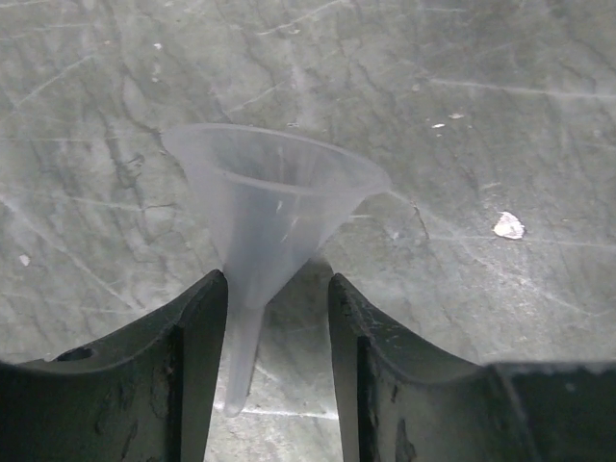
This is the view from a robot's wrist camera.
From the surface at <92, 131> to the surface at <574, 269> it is 18.1 cm.
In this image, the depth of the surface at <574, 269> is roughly 15.0 cm.
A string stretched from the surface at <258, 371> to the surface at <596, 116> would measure 15.0 cm.
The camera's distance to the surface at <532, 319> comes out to 15.2 cm.
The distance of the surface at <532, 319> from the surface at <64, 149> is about 18.2 cm.
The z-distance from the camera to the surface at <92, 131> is 14.9 cm.
